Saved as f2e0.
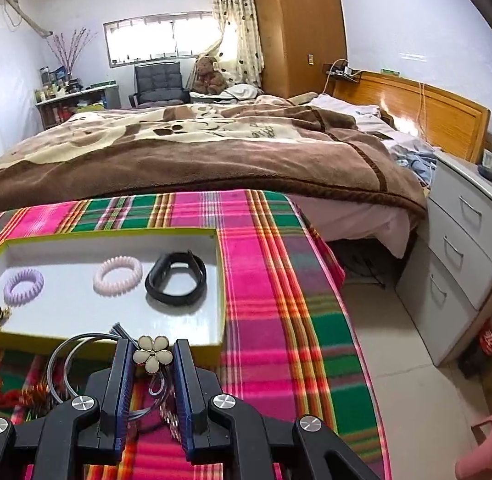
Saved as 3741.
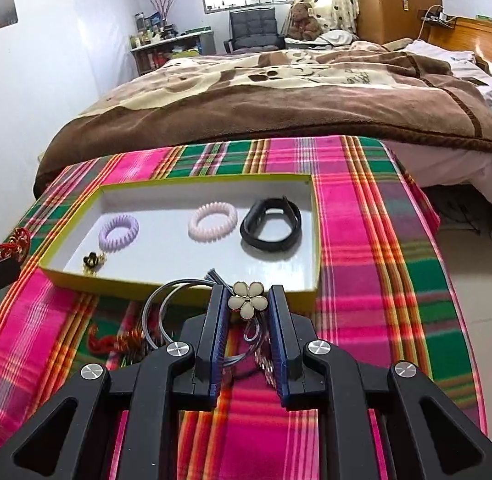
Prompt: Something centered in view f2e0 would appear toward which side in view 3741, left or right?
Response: Right

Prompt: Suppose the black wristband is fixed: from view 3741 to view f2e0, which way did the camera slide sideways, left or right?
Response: Right

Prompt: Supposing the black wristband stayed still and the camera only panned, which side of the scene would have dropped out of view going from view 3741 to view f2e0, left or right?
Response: Left

